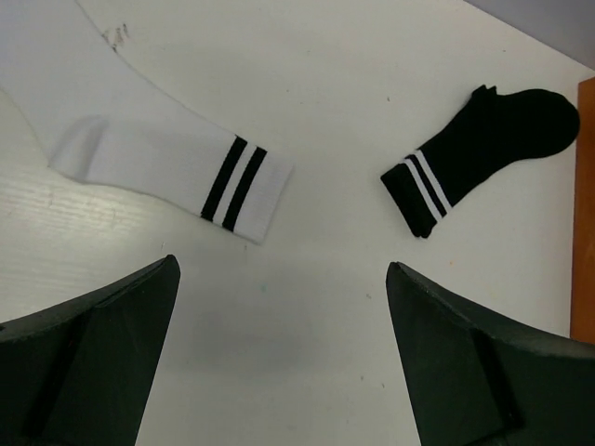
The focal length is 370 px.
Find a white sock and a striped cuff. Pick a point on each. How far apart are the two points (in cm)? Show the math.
White sock: at (108, 129), depth ≈ 25.6 cm
Striped cuff: at (412, 183), depth ≈ 35.5 cm
Difference in the image plane ≈ 24.8 cm
Depth difference = 35.5 - 25.6 = 9.9 cm
Straight-line distance = sqrt(difference in the image plane^2 + depth difference^2) = sqrt(24.8^2 + 9.9^2) = 26.7 cm
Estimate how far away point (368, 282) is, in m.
0.342
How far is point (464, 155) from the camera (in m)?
0.388
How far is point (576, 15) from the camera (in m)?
0.404
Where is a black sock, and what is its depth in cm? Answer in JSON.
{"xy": [498, 130], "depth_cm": 41.0}
